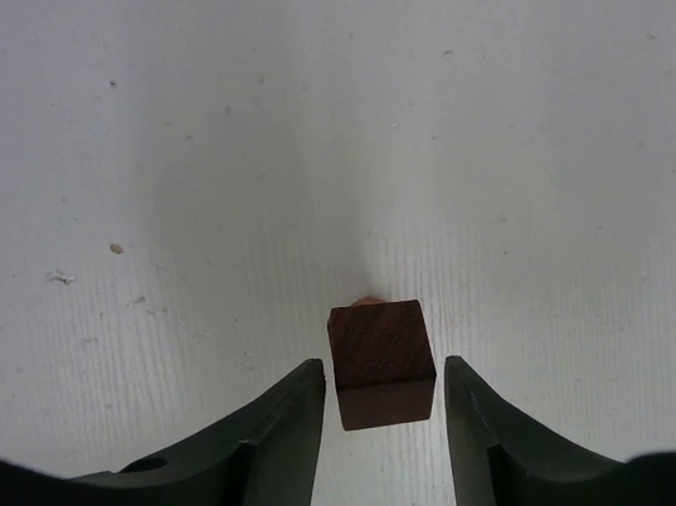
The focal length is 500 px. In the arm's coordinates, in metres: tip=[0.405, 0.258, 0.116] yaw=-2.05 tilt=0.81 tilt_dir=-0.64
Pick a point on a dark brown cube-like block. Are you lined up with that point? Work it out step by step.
Dark brown cube-like block: at (380, 342)
Spot straight below the gripper: (384, 370)
Offset right in the image ≈ -0.001 m
Offset up in the image ≈ 0.008 m
Image right, in the arm's axes = (cos(yaw), sin(yaw)) = (cos(-2.05), sin(-2.05)) = (-0.461, -0.887)
Image up, in the arm's axes = (-sin(yaw), cos(yaw)) = (0.887, -0.461)
Move = offset right × image right + offset up × image up = -0.001 × (-0.461, -0.887) + 0.008 × (0.887, -0.461) = (0.008, -0.003) m
Target = tip + move = (0.405, 0.258) + (0.008, -0.003) = (0.413, 0.255) m
Length of the move = √(0.008² + (-0.003)²) = 0.009 m
Lined up (within 0.02 m)? 0.009 < 0.02, so yes
